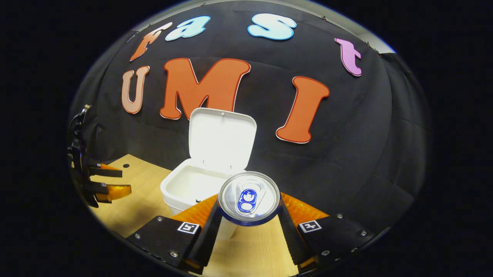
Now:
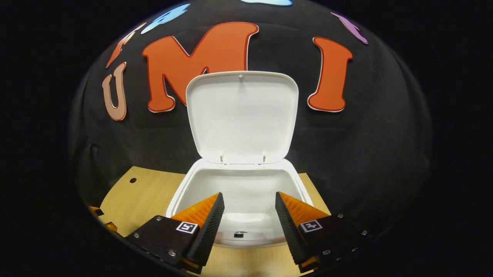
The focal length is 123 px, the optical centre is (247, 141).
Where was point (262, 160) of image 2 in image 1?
[229, 167]
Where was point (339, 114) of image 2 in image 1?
[305, 145]
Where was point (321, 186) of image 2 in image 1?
hidden
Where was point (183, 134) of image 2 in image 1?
[180, 139]
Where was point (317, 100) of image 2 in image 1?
[285, 133]
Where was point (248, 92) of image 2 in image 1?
[226, 124]
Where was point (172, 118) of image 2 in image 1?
[175, 124]
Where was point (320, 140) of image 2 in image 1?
[285, 163]
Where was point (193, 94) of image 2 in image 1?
[194, 117]
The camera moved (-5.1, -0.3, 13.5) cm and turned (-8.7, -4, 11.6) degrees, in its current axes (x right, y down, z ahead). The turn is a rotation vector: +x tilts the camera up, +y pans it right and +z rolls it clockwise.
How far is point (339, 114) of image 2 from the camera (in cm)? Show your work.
Match in image 1: (305, 145)
Lens distortion: too large to triangulate
Estimated depth ≈ 34.7 cm
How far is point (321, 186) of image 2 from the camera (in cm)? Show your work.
Match in image 1: hidden, so can't triangulate
Estimated depth ≈ 60.4 cm
